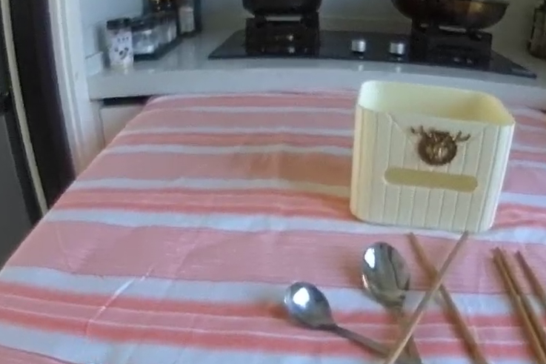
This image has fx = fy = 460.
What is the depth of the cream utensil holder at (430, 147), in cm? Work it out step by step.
Real span ≈ 15.7 cm
Edges: (353, 149), (507, 165)
Apparent span = √((507 - 353)² + (165 - 149)²) = 155 px
Depth = focal length · real span / apparent span = 460 · 15.7 / 155 = 46.6 cm
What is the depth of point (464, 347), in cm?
33.6
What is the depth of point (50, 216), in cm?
48.3
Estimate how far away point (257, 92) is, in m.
0.861
